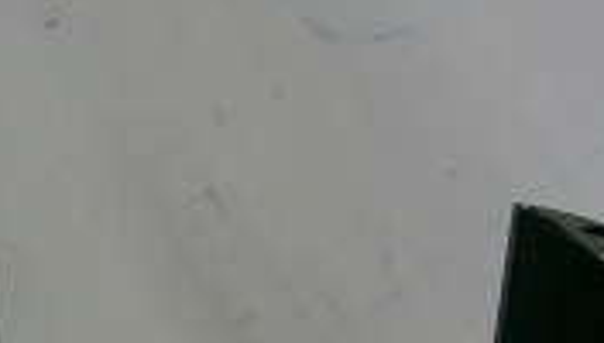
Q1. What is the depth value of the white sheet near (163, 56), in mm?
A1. Maybe 266 mm.

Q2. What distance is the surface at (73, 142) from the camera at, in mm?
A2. Estimated at 255 mm.

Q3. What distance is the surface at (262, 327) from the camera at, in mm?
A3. Close to 250 mm.

